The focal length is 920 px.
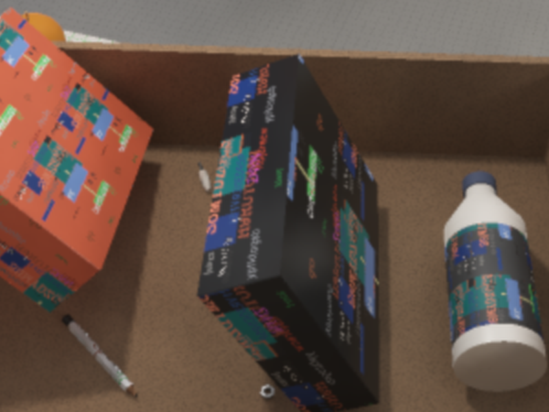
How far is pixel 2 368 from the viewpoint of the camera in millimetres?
748

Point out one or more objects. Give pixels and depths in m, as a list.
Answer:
- pencil (99, 354): 0.746 m
- box (295, 242): 0.620 m

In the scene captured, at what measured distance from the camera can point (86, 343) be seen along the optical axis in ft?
2.47

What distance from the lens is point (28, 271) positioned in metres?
0.70

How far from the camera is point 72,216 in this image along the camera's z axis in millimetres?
703

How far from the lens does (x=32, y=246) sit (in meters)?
0.68

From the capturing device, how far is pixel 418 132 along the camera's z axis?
2.883 feet

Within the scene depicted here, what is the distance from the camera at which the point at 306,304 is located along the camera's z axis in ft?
2.00

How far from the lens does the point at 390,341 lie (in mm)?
755

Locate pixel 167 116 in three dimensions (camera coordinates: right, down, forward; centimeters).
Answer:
(-10.3, -8.7, 88.7)

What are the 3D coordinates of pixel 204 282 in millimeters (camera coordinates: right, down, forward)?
(-46, 50, 610)
